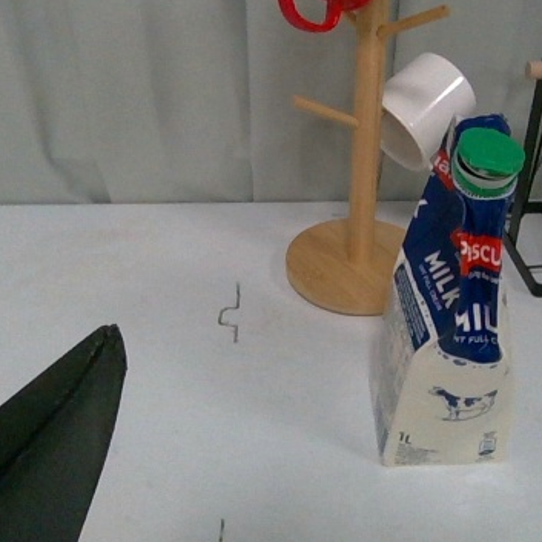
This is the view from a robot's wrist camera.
How should the gripper move sideways to line up with the green cap at x=489, y=158: to the left or to the right? Answer: Right.
To get to the green cap at x=489, y=158, does the wooden mug tree need to travel up or down in the frame? Answer: Up.
Which horizontal direction in the frame leads the wooden mug tree to the green cap at x=489, y=158? Answer: Right.
would the wooden mug tree travel farther from the camera or closer to it on its way to the green cap at x=489, y=158? Answer: Closer.
